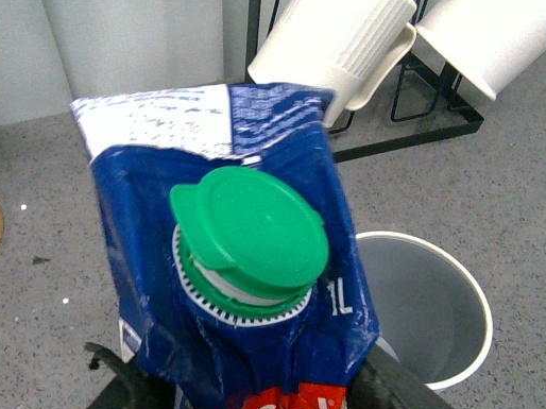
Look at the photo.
Identify whether the cup at pixel (340, 46) is left or right of the gripper in the image. Use a full sentence.
To grasp the cup at pixel (340, 46), the jaws have to slide right.
Gripper-frame vertical error to the cup at pixel (340, 46)? Use a full sentence.
In tool coordinates, the vertical delta from the gripper's pointing axis to the cup at pixel (340, 46) is 50 millimetres up.
